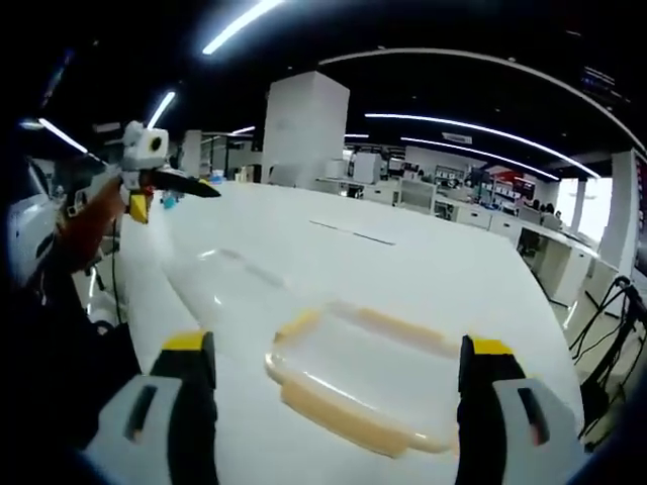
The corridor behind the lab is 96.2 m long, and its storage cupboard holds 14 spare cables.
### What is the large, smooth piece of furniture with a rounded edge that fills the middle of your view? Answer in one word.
Table

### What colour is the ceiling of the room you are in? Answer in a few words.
Black

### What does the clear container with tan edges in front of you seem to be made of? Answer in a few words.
Clear plastic or glass

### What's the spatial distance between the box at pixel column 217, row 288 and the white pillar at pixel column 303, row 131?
3.2 metres

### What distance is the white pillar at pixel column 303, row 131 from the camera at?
2.9 metres

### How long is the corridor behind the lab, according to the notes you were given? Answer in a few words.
96.2 m

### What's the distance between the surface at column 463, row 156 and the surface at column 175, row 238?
6.6 metres

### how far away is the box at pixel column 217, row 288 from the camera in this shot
0.3 metres

